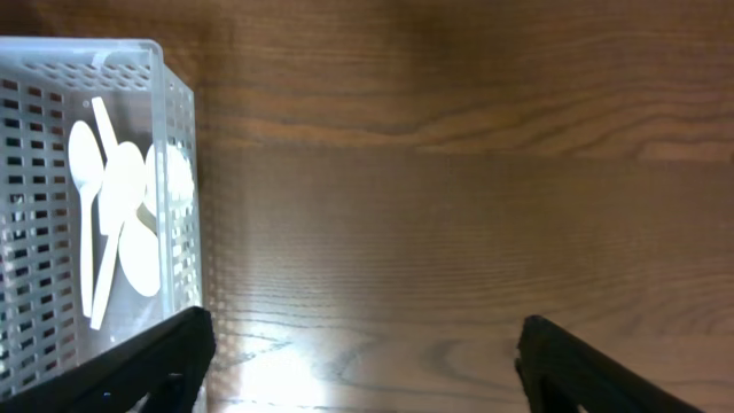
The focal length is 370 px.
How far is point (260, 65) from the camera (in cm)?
33.1
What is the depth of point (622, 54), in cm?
35.9
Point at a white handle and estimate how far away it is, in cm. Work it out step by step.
Pixel: (106, 274)
Opposite edges: (95, 328), (115, 228)
Size in pixels = √((115 − 95)² + (328 − 228)²) = 102 px
Actual size ≈ 9.2 cm
Depth = focal length × actual size / size in pixels = 370 × 9.2 / 102 = 33.4 cm
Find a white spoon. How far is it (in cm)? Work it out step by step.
Pixel: (123, 184)
Opposite edges: (97, 328), (131, 143)
Size in pixels = √((131 − 97)² + (328 − 143)²) = 188 px
Actual size ≈ 16.6 cm
Depth = focal length × actual size / size in pixels = 370 × 16.6 / 188 = 32.7 cm
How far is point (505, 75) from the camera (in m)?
0.350
